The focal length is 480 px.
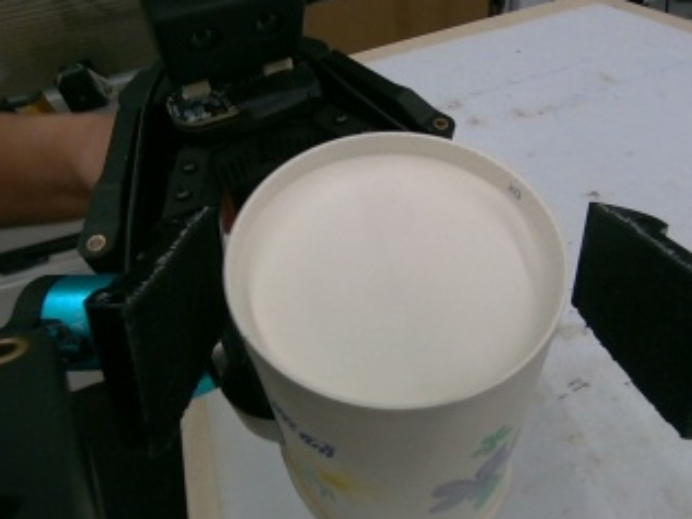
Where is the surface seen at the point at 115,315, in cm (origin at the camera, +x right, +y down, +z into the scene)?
(-3.1, 0.8, 6.5)

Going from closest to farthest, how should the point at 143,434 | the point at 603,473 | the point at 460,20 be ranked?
the point at 143,434
the point at 603,473
the point at 460,20

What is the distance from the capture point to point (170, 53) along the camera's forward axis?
0.461ft

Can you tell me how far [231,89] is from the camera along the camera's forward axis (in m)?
0.151

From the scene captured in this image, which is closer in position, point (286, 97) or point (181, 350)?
point (181, 350)

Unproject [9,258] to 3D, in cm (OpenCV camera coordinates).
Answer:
(-89.0, -0.3, 129.3)

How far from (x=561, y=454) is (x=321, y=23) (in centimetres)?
176.2

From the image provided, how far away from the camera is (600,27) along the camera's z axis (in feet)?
1.628

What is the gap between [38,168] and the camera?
26.9cm

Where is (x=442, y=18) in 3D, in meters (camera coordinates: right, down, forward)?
(0.369, -0.915, 1.793)

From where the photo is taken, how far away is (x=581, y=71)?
0.429 m

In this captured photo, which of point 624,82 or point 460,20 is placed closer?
point 624,82

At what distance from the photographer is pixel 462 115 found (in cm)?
40.0

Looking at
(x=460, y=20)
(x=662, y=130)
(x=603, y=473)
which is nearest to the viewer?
(x=603, y=473)

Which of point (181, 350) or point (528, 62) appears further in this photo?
point (528, 62)

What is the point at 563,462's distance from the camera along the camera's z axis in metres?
0.186

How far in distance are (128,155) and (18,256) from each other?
1.417m

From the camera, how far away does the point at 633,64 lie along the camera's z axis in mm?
423

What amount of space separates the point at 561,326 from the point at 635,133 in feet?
0.662

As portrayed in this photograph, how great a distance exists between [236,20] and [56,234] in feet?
4.851

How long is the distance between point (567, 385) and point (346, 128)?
15.0cm

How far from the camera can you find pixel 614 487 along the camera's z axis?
17.7 centimetres

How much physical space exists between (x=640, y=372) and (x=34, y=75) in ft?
5.679
